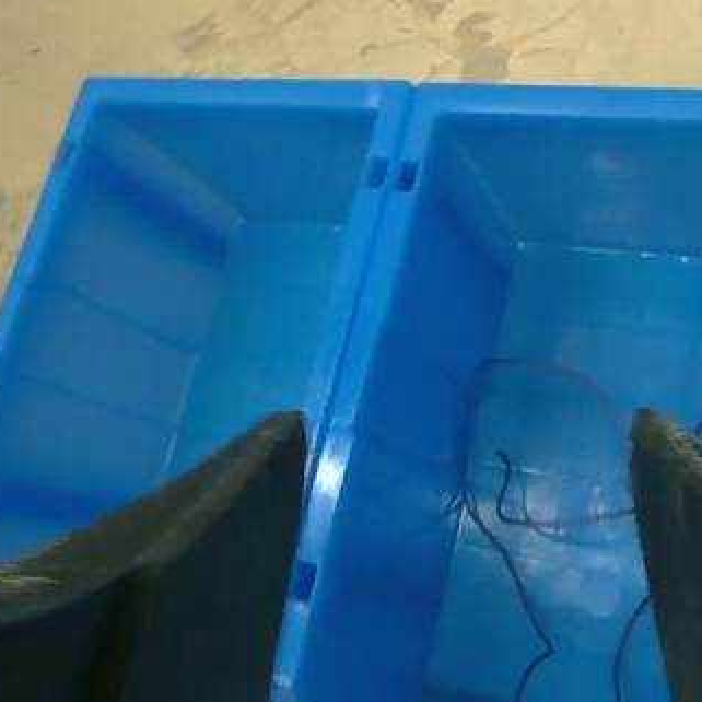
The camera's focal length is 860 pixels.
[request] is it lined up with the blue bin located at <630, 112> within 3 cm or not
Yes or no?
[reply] No
